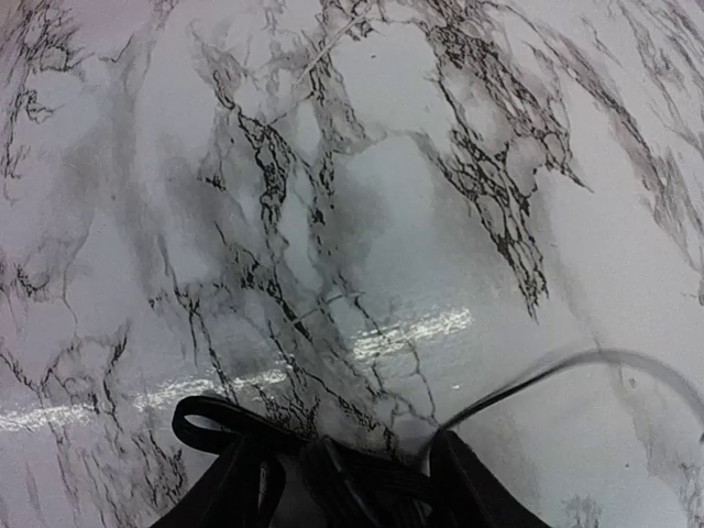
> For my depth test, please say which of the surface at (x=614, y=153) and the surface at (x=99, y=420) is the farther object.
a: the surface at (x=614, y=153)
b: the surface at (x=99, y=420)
a
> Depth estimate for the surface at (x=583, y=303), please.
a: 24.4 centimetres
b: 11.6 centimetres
b
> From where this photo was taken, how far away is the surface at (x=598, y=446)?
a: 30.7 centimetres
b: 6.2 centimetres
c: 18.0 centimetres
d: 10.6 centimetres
d
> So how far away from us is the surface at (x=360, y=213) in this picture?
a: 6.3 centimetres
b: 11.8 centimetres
b
